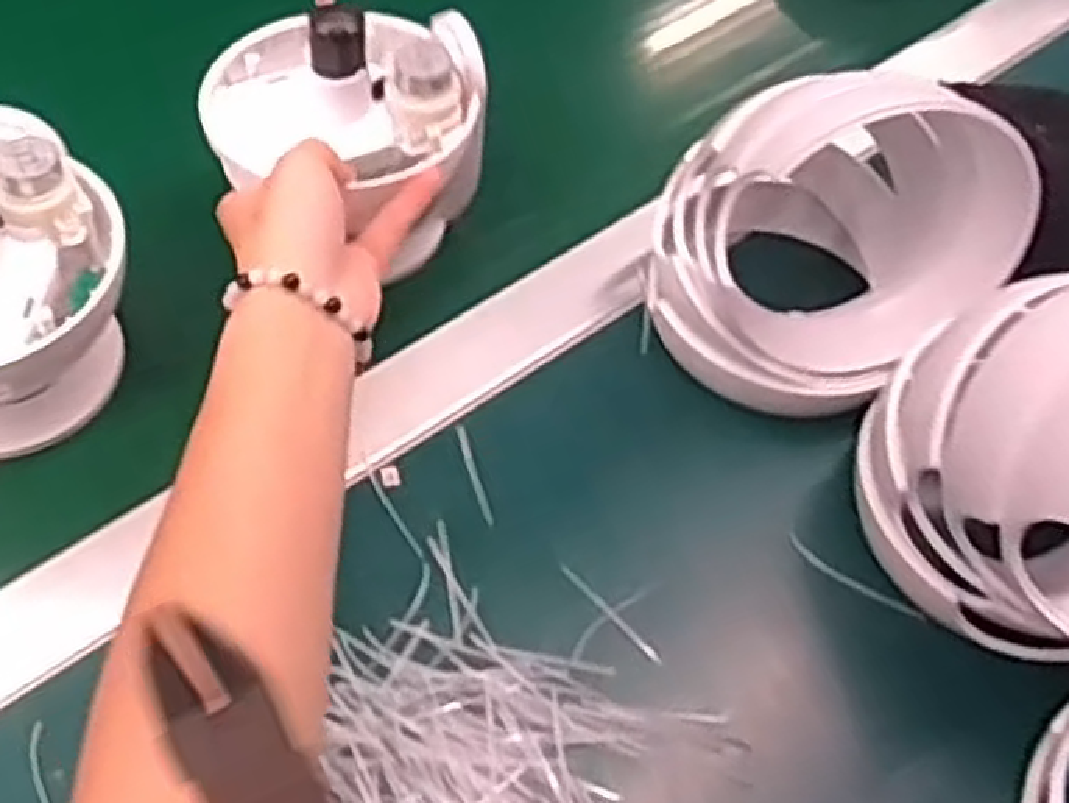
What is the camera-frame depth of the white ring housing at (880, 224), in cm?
46.1
